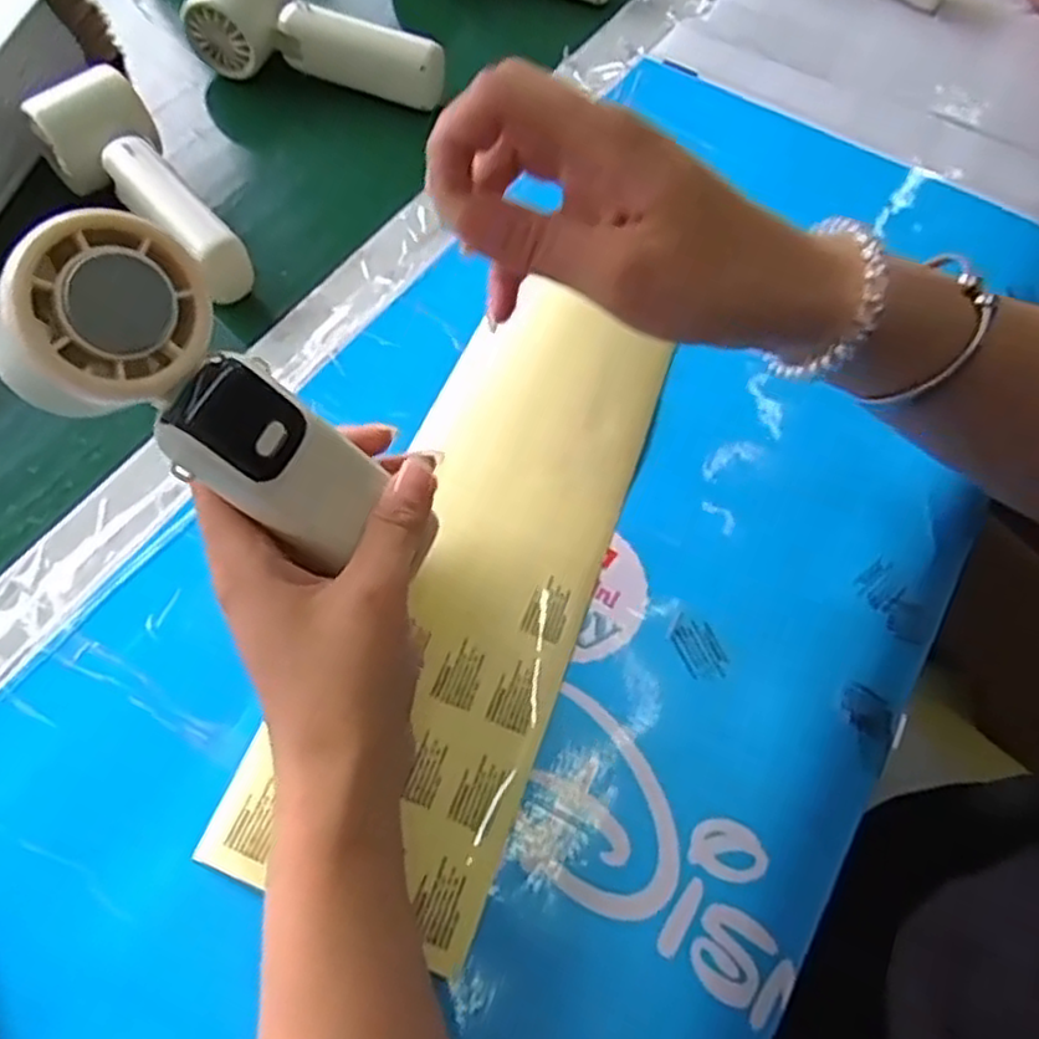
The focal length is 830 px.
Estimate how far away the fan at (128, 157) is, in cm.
43.7
